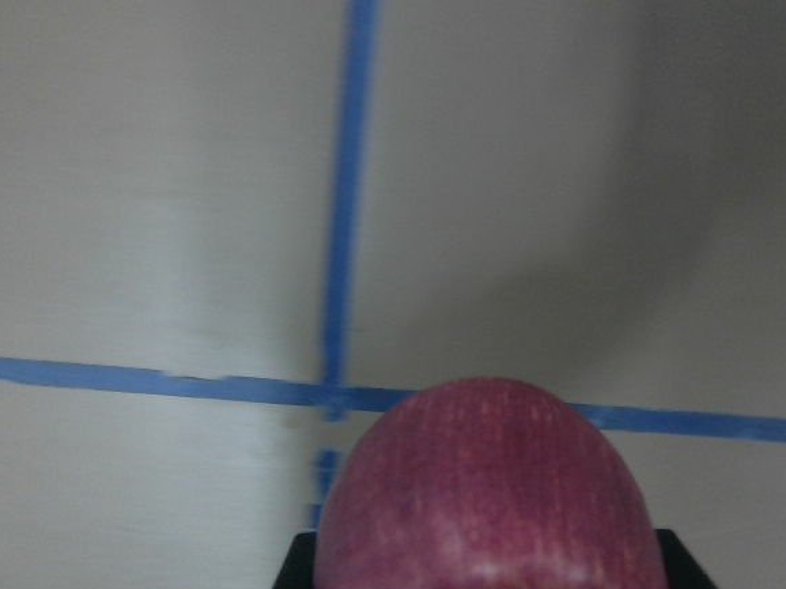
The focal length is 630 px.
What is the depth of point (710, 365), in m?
0.234
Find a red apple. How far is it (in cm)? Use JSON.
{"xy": [487, 529], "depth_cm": 11.8}
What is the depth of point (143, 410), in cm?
23.1
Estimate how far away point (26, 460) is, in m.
0.234
